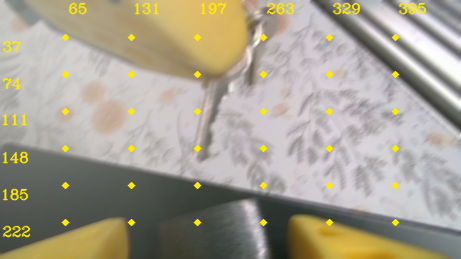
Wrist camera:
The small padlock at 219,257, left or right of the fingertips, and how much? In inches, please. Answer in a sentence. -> The horizontal offset in the image from the tool tip to the small padlock at 219,257 is 0.1 in to the right.
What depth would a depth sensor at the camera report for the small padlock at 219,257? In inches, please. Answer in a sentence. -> In this image, the depth of the small padlock at 219,257 is roughly 3.2 in.
